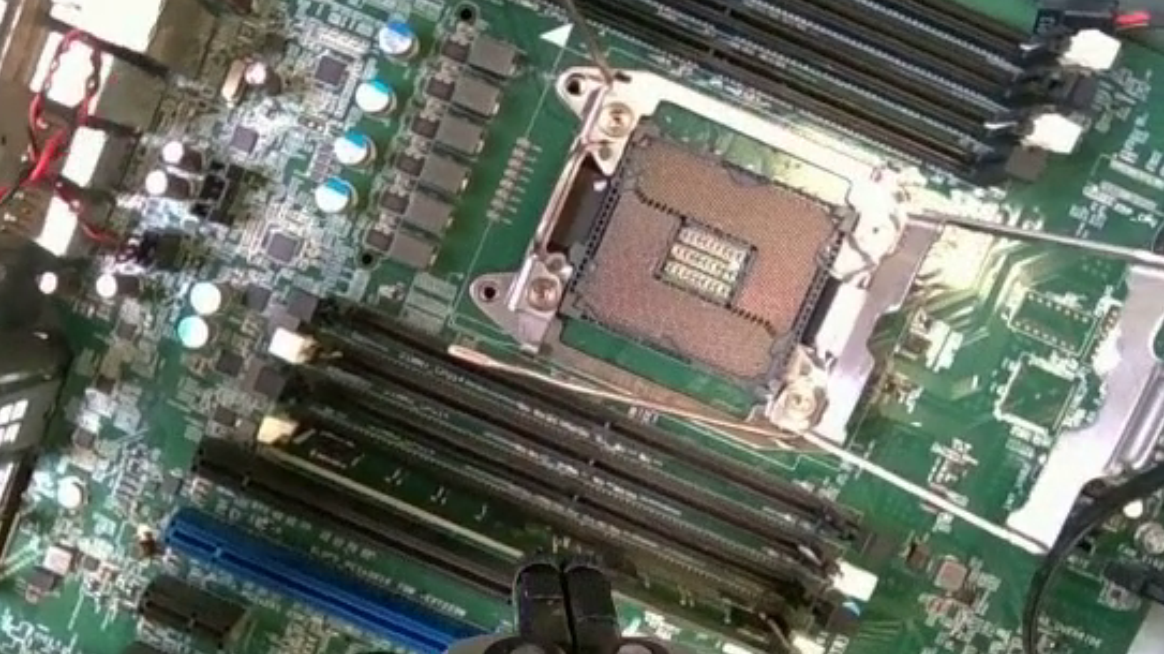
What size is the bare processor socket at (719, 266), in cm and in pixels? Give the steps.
Real size ≈ 5.7 cm
Edge pixels: (602, 219), (813, 304)
Size in the image = √((813 - 602)² + (304 - 219)²) = 227 px
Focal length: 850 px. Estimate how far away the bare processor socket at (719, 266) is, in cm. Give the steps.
Depth = focal length × real size / size in the image = 850 × 5.7 / 227 = 21.3 cm
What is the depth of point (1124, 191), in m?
0.207
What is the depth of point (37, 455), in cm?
22.6
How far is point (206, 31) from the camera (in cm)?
21.0
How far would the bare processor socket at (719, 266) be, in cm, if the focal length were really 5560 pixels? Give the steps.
Depth = focal length × real size / size in the image = 5560 × 5.7 / 227 = 139.6 cm
